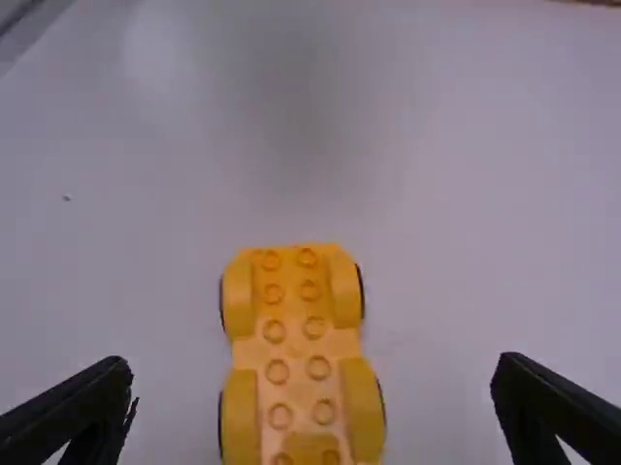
**Pixel (178, 29) is how far from the camera?**
29.5 centimetres

**How far from the camera would you say pixel (308, 262) is?**
16.7 centimetres

**Tell me the distance from the viewpoint to pixel (212, 280).**
18.9 centimetres

**What's the spatial distance between pixel (254, 95) and pixel (88, 357)?**
18.6 centimetres

**How far away from the viewer does pixel (254, 95) sit?**
25.9 centimetres

